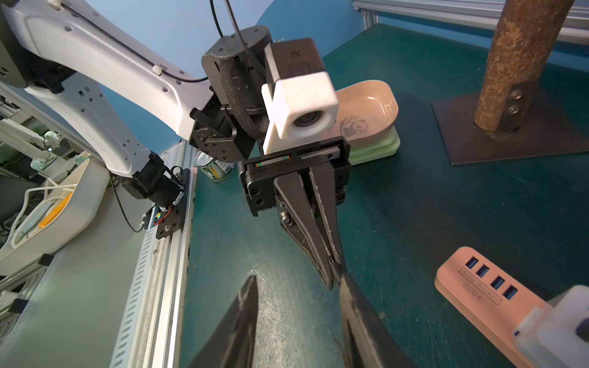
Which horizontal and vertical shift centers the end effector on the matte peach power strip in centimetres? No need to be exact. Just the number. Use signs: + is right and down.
[18, 9]
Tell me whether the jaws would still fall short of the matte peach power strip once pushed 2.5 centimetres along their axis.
Yes.
